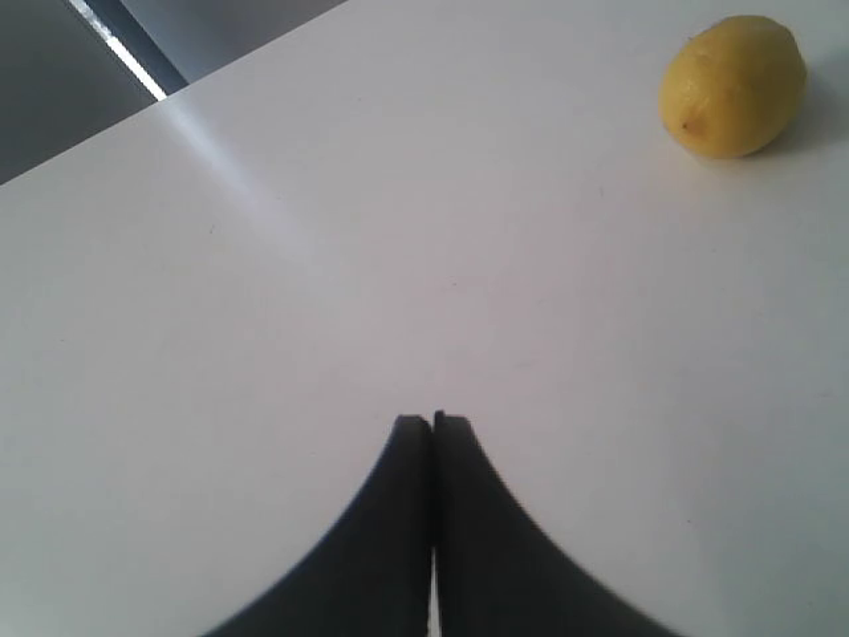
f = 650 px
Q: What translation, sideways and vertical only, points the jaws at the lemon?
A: right 124 mm, then up 55 mm
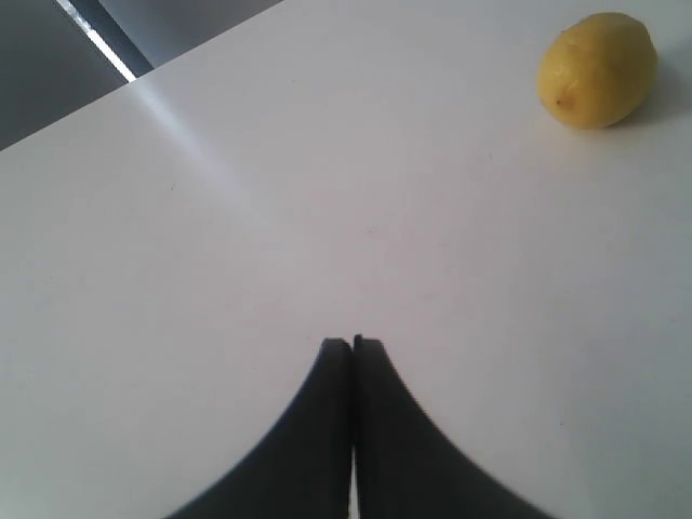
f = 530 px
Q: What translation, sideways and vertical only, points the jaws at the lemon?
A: right 124 mm, then up 55 mm
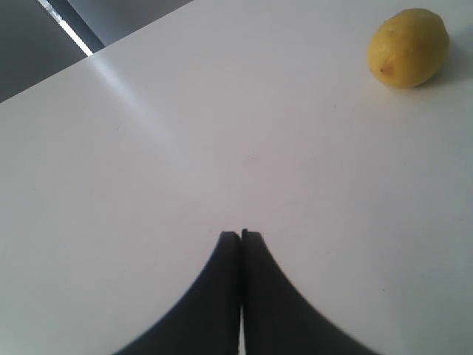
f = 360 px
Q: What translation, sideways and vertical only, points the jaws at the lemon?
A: right 124 mm, then up 55 mm
